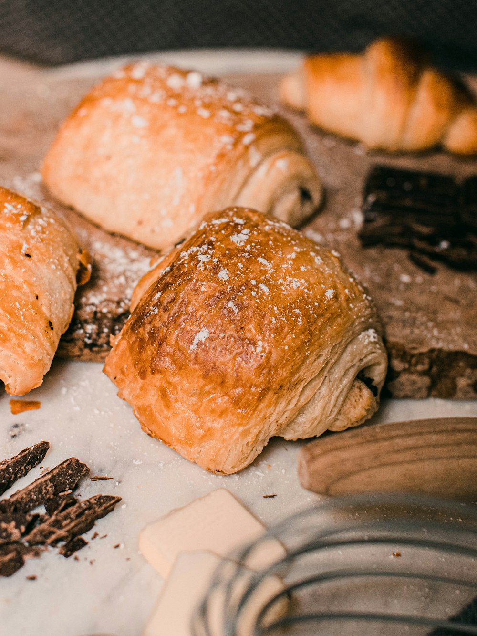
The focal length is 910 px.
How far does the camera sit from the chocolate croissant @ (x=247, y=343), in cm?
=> 30.1 centimetres
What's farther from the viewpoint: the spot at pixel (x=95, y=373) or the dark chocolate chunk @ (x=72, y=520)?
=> the spot at pixel (x=95, y=373)
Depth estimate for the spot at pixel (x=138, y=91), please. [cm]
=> 39.7 centimetres
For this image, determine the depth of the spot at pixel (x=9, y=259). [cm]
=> 31.8 centimetres
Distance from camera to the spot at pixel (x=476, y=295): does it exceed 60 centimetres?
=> nope
